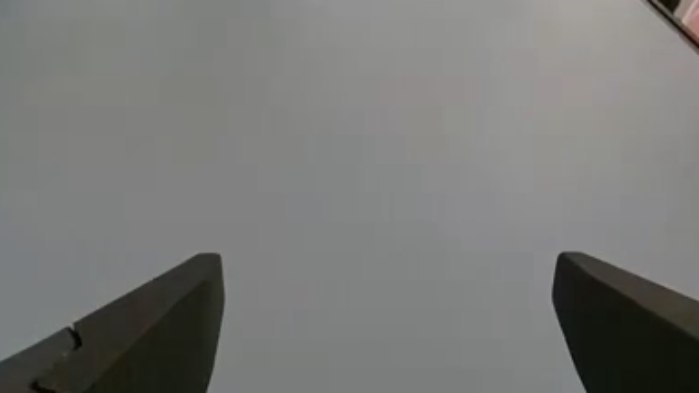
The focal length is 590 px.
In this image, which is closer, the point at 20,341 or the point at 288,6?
the point at 20,341

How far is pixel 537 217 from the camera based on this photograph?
28.7 cm

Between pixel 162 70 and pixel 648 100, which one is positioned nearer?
pixel 162 70

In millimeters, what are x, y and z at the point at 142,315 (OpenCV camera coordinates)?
(-27, 16, 78)

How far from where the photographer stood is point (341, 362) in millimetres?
211

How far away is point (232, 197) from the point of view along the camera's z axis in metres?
0.263

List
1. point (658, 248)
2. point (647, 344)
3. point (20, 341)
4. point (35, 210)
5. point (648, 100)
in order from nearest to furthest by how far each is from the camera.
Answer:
point (647, 344)
point (20, 341)
point (35, 210)
point (658, 248)
point (648, 100)

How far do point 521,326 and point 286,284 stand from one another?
9.4 cm

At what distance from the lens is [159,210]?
250 millimetres

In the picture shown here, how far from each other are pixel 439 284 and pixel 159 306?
7.01 inches

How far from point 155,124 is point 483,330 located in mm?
183

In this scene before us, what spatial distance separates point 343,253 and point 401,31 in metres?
0.212

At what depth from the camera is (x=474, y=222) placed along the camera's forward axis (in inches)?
10.92

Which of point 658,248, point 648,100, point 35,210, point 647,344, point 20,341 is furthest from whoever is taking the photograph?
point 648,100

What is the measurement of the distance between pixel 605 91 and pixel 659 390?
0.351 metres

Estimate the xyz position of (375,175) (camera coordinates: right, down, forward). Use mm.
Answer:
(13, -10, 291)

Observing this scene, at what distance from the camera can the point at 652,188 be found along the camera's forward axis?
12.65 inches

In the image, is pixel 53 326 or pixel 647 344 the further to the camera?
pixel 53 326

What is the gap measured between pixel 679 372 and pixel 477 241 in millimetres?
194

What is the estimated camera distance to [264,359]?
0.675 ft

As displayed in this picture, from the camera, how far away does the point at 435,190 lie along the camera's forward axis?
290 mm

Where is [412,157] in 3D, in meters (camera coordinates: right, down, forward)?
(0.032, -0.020, 0.306)

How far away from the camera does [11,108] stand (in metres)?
0.284
